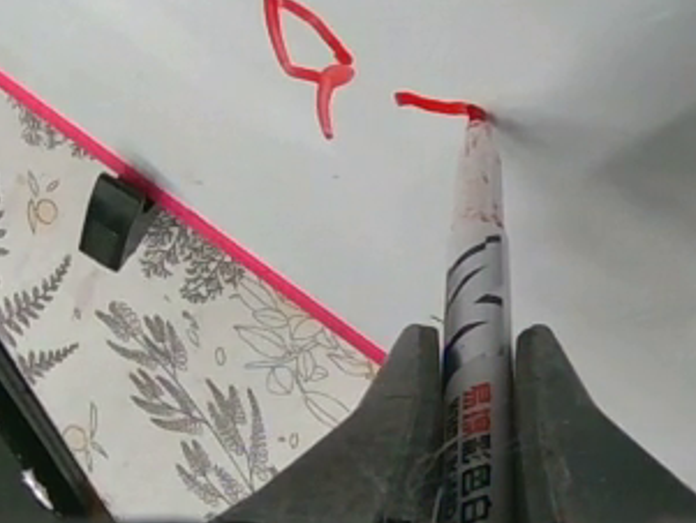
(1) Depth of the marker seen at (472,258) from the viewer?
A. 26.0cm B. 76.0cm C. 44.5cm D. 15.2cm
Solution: D
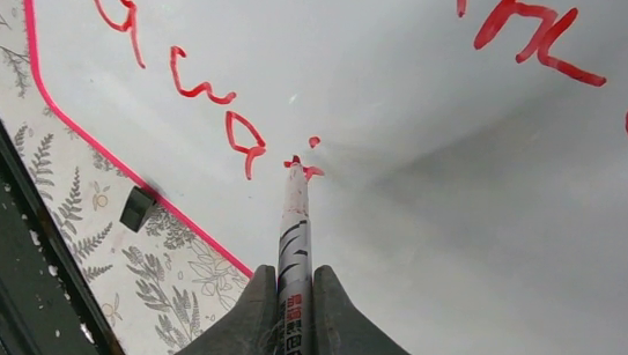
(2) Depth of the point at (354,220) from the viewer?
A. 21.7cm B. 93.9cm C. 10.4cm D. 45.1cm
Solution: A
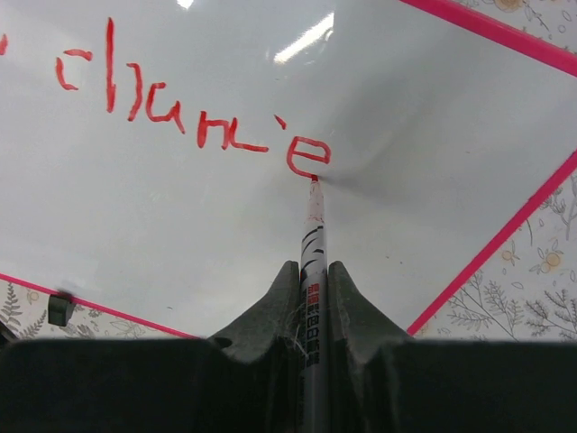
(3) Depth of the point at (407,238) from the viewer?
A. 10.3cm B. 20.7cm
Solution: B
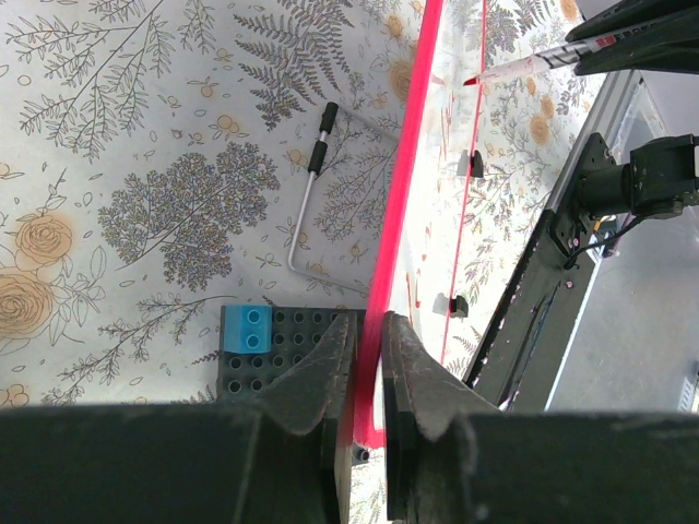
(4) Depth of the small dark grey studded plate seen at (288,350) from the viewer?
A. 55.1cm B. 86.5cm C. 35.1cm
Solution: C
